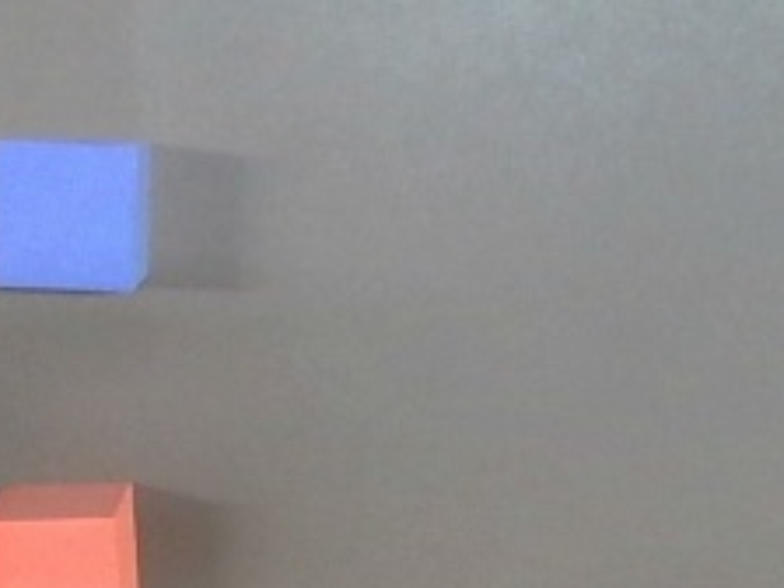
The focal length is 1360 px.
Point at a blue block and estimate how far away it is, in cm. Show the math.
Location: (68, 201)
Endpoints: (70, 141), (70, 288)
Size in the image = 288 − 141 = 147 px
True size ≈ 6.0 cm
Depth = focal length × true size ÷ size in the image = 1360 × 6.0 ÷ 147 = 55.5 cm
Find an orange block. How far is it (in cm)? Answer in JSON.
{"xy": [61, 561], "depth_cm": 59.3}
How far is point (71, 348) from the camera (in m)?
0.633
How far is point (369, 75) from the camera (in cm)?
59.6
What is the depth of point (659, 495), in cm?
63.3
